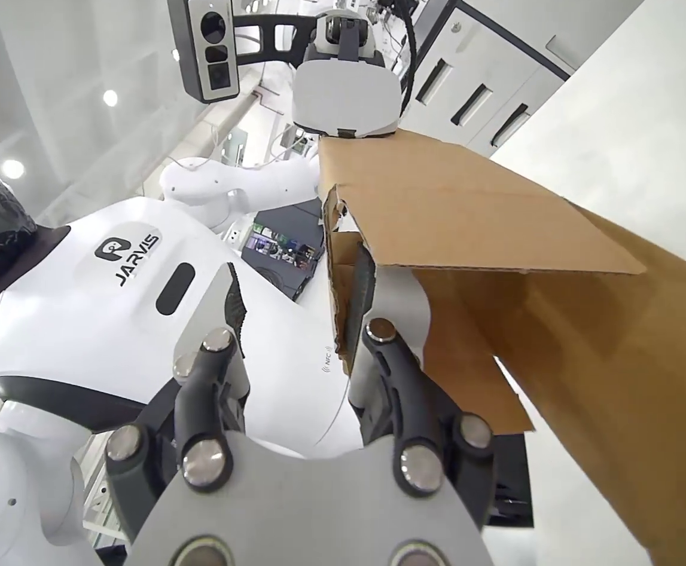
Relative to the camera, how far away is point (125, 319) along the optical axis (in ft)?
0.892

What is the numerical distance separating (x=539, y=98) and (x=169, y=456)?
1069 millimetres

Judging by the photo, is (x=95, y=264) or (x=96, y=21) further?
(x=96, y=21)

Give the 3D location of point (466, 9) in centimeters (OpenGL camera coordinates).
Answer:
(29.3, 64.2, -63.3)

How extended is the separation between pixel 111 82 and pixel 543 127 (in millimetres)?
4949

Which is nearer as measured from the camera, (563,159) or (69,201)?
(563,159)

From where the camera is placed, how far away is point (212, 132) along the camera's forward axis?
5.505 meters

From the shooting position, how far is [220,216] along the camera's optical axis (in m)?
0.519

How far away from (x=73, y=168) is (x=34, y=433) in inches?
182.80

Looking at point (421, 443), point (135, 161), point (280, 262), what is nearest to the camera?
point (421, 443)

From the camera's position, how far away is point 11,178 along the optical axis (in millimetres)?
2512

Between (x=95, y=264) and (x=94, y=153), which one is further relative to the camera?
(x=94, y=153)

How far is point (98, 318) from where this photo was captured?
0.264m

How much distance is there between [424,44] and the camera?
0.718m

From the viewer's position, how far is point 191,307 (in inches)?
12.63

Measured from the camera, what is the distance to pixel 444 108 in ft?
2.769

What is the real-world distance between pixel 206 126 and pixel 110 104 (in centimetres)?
227.5

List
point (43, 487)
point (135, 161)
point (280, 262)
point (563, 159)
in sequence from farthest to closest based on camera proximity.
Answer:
point (280, 262), point (135, 161), point (563, 159), point (43, 487)

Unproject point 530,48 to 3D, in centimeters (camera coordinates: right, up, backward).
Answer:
(46.3, 57.3, -67.2)

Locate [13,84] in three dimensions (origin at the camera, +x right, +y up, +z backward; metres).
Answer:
(-3.167, 1.915, -2.176)

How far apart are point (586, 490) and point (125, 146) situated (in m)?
5.571

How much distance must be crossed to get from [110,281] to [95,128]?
4.727m

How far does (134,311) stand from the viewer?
10.91 inches
